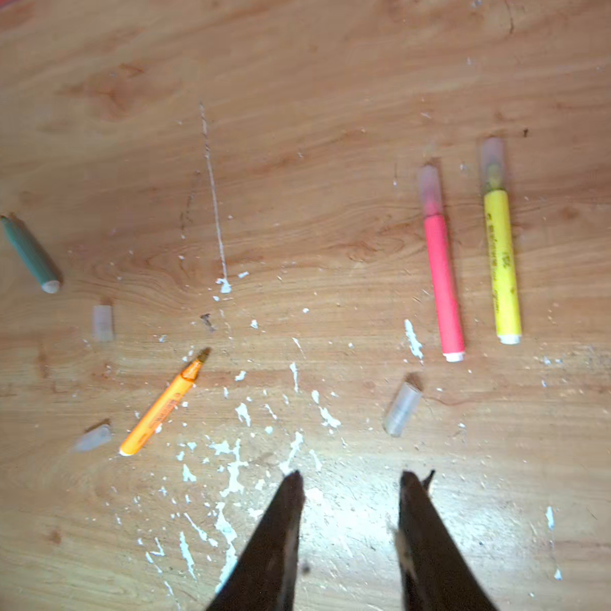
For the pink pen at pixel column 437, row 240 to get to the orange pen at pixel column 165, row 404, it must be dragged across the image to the left.
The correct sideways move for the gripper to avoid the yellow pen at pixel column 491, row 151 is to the left.
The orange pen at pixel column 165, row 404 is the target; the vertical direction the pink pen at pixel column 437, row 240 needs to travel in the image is down.
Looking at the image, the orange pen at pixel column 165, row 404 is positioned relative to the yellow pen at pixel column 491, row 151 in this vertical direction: down.
